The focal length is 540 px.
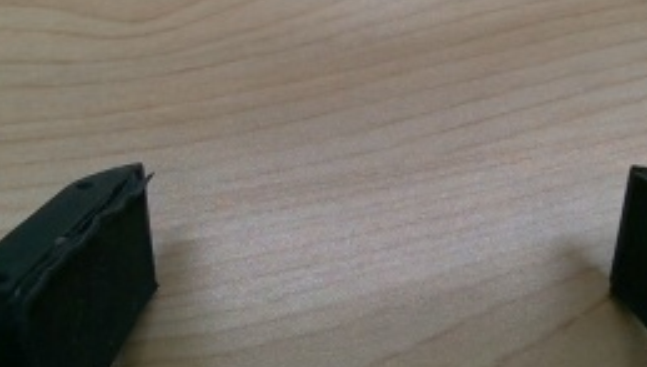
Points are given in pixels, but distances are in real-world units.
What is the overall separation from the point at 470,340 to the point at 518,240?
0.021 m

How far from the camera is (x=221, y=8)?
130mm

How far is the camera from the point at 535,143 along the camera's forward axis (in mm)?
112

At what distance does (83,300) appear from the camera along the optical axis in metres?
0.070

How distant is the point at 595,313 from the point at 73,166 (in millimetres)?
105

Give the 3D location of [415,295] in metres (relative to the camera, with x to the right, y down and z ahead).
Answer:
(0.017, 0.020, 0.100)

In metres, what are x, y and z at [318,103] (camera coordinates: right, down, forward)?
(-0.001, -0.017, 0.118)

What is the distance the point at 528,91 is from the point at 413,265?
0.048m

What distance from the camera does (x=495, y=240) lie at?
10.3 centimetres

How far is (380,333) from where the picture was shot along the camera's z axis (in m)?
0.097

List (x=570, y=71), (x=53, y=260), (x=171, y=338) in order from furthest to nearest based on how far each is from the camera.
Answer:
(x=570, y=71) → (x=171, y=338) → (x=53, y=260)

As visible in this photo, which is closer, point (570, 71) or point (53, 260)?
point (53, 260)

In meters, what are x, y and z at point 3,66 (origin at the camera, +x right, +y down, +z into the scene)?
(-0.073, -0.027, 0.124)

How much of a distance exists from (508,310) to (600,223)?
0.026m

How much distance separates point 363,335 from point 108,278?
45mm

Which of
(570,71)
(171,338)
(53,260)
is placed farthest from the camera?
(570,71)

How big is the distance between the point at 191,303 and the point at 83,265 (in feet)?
0.109

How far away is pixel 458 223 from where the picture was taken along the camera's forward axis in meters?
0.105

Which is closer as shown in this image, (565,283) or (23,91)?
(565,283)

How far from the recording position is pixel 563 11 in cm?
12.7

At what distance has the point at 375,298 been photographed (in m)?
0.100

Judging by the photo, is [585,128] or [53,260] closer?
[53,260]

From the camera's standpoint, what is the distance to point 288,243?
0.343 ft
